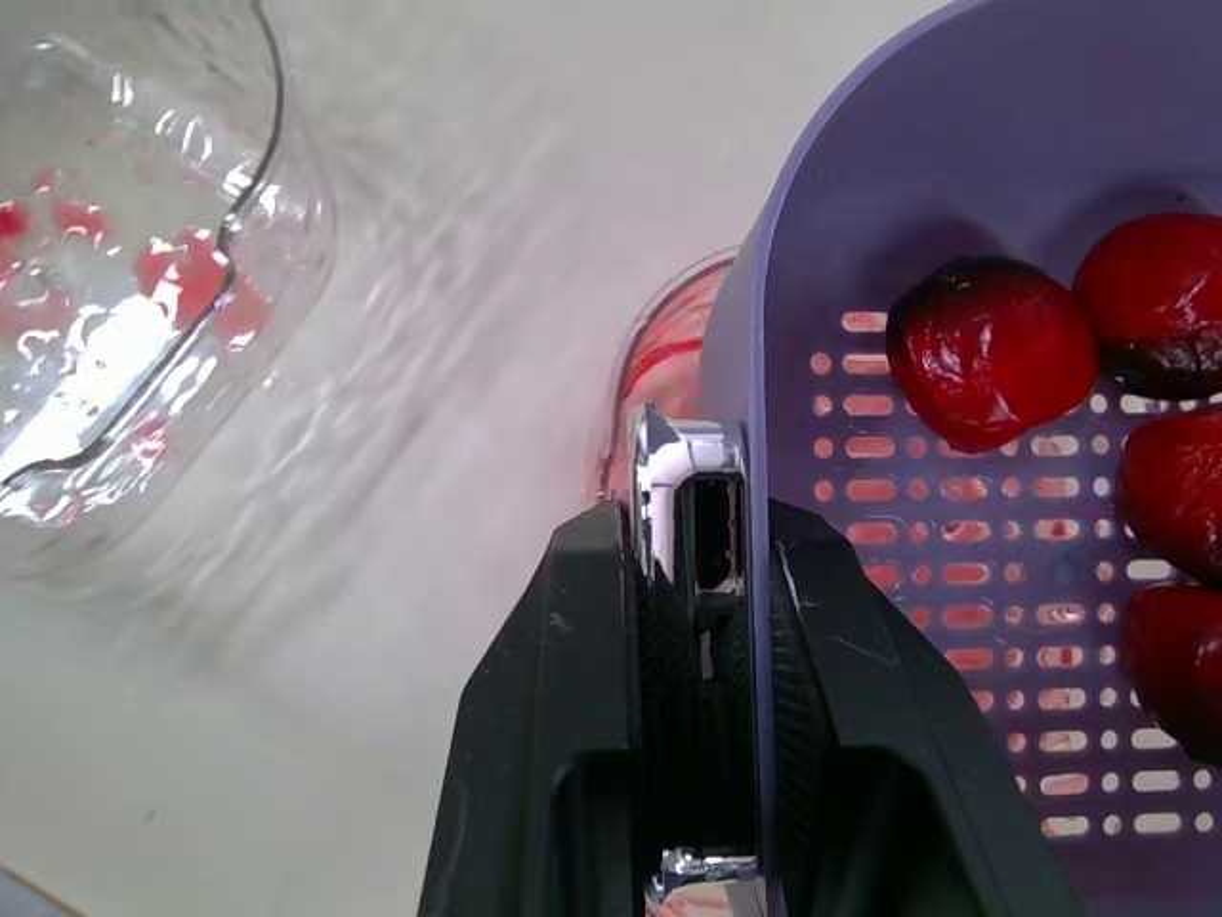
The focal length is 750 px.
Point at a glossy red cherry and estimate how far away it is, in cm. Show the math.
Pixel: (990, 344)
Edges: (941, 268), (1037, 424)
Apparent size = sqrt((1037 - 941)^2 + (424 - 268)^2) = 183 px
True size: about 2.9 cm
Depth = focal length * true size / apparent size = 750 * 2.9 / 183 = 11.9 cm
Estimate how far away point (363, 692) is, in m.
0.210
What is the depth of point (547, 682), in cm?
6.1
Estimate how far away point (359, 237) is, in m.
0.223
